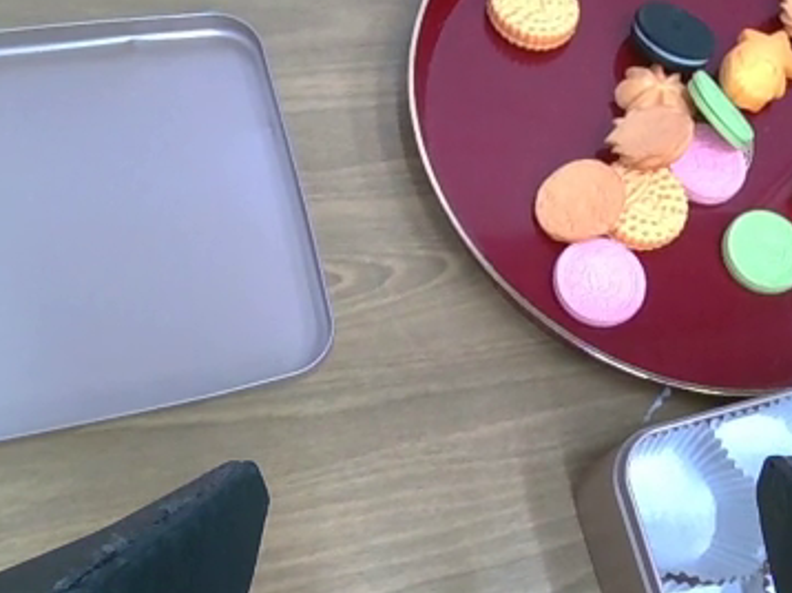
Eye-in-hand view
With y growing downward, would a filter keeping objects whose y is smaller than the y of the orange cookie seen at column 534, row 7 keep the pink cookie seen at column 602, row 284?
no
When adding a border on one side to centre the orange cookie seen at column 534, row 7, which side gets the border, right or left?
right
